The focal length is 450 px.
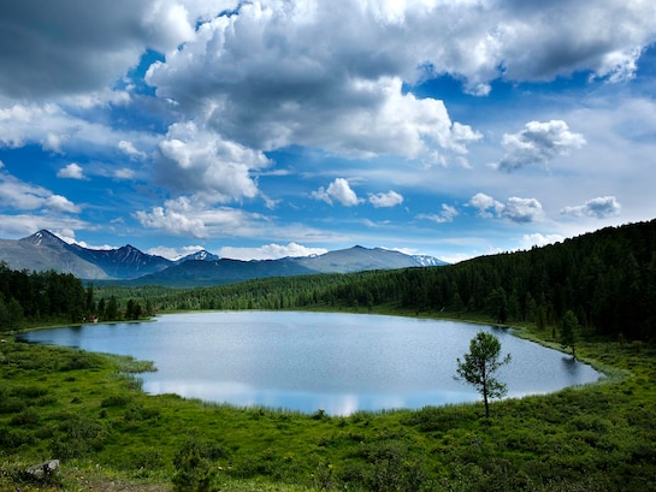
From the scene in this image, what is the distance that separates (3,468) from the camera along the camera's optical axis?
1729cm

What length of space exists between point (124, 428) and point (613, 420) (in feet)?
134

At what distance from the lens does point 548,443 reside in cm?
3277

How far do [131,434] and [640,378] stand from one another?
58892 millimetres

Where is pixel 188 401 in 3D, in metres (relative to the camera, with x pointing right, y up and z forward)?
(-15.75, -17.48, 49.72)

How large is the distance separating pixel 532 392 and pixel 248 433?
36784 millimetres

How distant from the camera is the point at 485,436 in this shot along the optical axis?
3577 cm

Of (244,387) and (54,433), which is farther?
(244,387)

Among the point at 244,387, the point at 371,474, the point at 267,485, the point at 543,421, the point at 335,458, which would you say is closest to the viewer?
the point at 267,485

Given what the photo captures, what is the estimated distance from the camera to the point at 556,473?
1044 inches

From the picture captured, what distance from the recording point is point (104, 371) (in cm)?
6873

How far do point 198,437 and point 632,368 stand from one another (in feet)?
206

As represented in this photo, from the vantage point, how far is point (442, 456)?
104ft

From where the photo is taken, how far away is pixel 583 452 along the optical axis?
30.5 meters

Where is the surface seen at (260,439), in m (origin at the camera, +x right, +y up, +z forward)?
(-5.44, -15.54, 35.63)

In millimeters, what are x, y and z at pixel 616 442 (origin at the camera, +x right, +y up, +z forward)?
(20179, -13746, 32072)

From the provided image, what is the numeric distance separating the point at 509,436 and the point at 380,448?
1061 cm

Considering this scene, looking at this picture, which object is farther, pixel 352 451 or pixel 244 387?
pixel 244 387

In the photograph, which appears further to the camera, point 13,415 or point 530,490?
point 13,415

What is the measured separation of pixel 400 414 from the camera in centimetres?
4457

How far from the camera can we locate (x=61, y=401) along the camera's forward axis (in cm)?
4717

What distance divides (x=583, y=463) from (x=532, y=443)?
191 inches

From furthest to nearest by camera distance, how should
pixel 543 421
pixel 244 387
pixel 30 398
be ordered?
pixel 244 387 > pixel 30 398 > pixel 543 421
